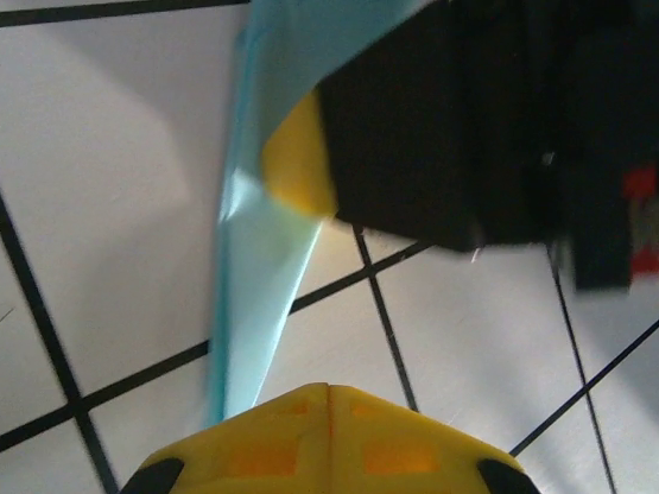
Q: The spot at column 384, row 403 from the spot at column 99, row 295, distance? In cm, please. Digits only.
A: 8.4
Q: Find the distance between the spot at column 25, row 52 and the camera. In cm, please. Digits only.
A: 11.8
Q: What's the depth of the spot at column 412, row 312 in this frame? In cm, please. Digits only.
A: 18.0
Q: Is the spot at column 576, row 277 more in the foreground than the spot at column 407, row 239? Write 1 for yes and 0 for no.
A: 1
